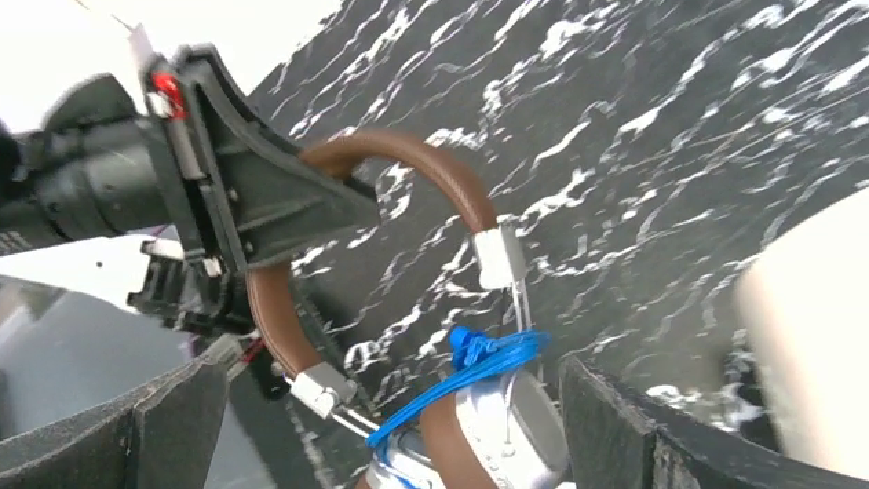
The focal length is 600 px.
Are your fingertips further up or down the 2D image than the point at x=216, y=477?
up
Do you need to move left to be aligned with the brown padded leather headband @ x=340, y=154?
yes
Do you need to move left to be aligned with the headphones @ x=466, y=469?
no
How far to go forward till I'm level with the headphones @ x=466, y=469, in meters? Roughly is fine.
0.03 m
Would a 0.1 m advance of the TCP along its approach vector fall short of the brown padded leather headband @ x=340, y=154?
yes
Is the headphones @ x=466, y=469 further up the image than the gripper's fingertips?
no
